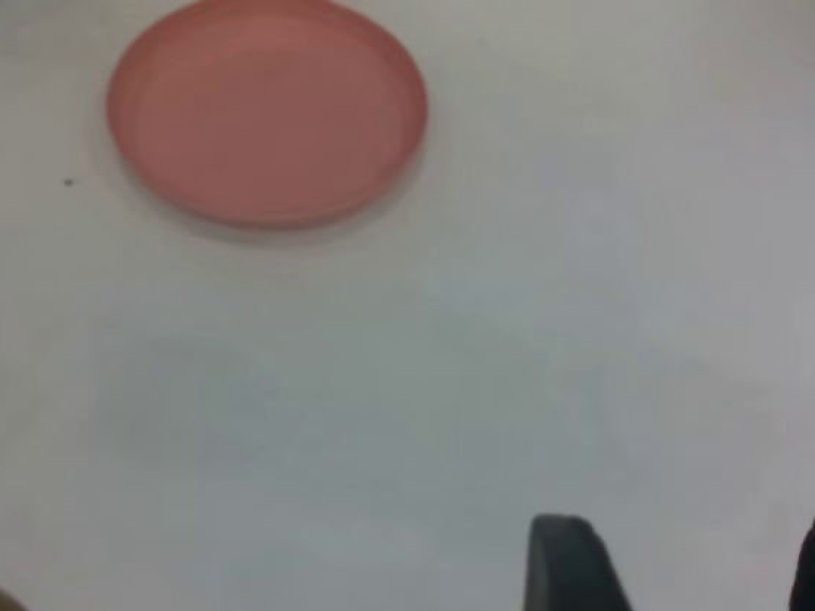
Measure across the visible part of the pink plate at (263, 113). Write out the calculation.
Actual size ~ 20.4 cm
Edges: (107, 113), (427, 113)
Apparent size = 427 - 107 = 320 px
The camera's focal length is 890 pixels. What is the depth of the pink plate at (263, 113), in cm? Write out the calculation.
Depth = focal length * actual size / apparent size = 890 * 20.4 / 320 = 56.7 cm
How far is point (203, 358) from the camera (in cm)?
49.5
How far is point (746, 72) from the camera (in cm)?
62.2
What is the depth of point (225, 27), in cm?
61.9
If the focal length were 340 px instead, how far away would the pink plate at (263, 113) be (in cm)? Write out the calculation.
Depth = focal length * actual size / apparent size = 340 * 20.4 / 320 = 21.7 cm
